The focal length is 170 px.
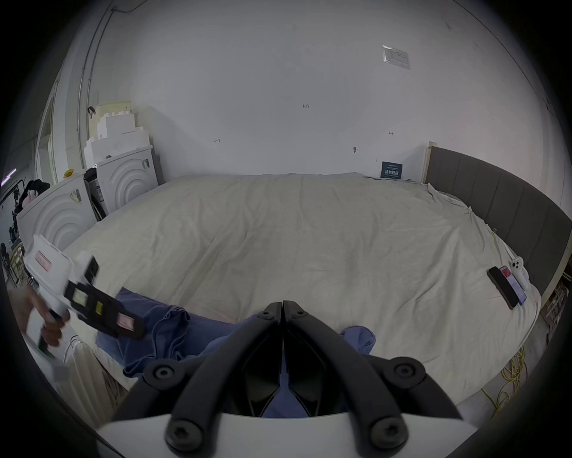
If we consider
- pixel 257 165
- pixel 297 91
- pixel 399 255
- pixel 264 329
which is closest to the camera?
pixel 264 329

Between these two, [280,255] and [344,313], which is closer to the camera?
[344,313]

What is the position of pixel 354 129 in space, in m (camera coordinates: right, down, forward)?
(0.455, -0.667, 0.952)

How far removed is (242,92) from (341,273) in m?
1.24

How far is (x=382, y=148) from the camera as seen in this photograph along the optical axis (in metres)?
0.98

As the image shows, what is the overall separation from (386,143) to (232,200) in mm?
1087

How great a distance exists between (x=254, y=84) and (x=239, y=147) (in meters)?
0.48

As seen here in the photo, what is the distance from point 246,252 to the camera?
1.242 feet

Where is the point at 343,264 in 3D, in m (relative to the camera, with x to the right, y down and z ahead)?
(0.121, 0.074, 0.344)

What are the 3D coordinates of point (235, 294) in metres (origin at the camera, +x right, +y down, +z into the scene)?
(-0.092, 0.117, 0.282)

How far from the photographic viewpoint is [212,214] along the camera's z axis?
21.66 inches

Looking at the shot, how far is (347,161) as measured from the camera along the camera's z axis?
1.07 m

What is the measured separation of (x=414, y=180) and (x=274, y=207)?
3.893ft

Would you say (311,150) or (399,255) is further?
(311,150)

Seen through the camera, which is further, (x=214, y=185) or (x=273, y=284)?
(x=214, y=185)

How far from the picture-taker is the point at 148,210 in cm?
61.5

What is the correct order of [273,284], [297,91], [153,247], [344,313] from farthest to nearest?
[297,91] → [153,247] → [273,284] → [344,313]

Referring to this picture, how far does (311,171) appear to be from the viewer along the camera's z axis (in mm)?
1136

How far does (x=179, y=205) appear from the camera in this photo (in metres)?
0.63

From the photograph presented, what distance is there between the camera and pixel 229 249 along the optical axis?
387 mm

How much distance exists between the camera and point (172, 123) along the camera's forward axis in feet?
3.29

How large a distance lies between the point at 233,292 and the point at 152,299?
17.2cm

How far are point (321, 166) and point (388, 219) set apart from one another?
2.425 ft
